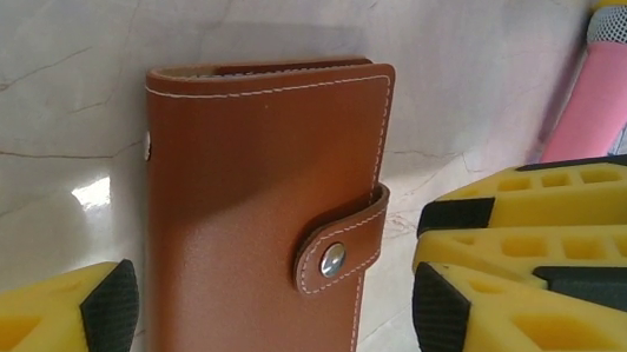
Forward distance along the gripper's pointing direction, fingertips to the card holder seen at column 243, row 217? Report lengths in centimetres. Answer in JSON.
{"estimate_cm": 1.5}

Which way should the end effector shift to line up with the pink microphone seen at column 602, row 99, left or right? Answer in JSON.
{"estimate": "right"}

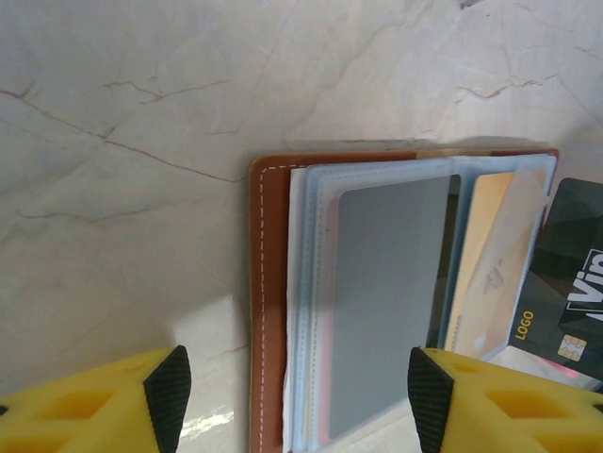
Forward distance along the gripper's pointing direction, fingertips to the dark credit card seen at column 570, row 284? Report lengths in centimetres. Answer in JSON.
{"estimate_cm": 6.8}

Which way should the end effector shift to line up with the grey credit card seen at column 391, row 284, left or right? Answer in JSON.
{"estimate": "right"}

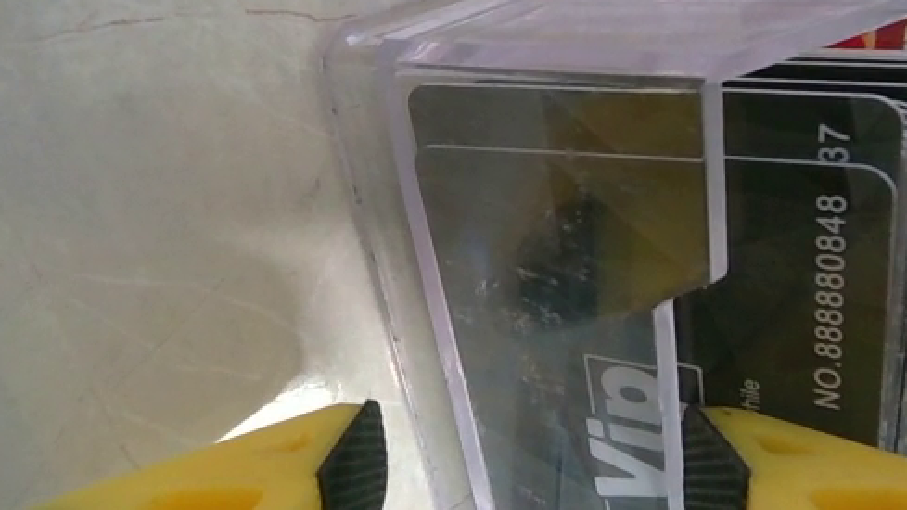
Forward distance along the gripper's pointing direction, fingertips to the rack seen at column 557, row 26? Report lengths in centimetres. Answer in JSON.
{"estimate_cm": 1.9}

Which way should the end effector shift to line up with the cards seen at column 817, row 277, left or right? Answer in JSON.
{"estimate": "right"}

